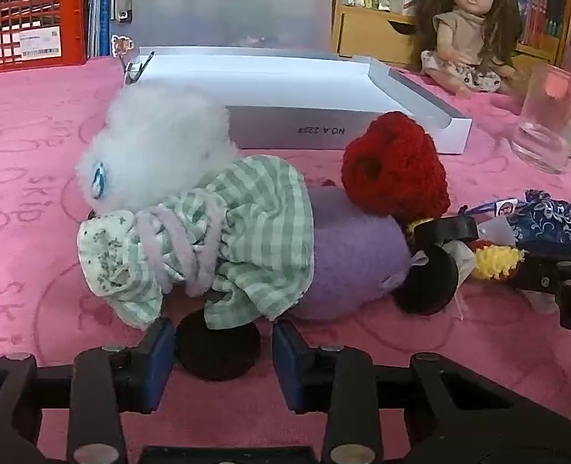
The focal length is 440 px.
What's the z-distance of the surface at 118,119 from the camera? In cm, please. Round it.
17cm
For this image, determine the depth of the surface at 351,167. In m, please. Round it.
0.19m
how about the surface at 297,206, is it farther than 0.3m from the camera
no
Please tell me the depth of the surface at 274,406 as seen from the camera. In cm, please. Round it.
16cm
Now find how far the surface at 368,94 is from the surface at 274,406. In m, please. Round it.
0.42m
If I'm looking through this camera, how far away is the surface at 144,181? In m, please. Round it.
0.17m
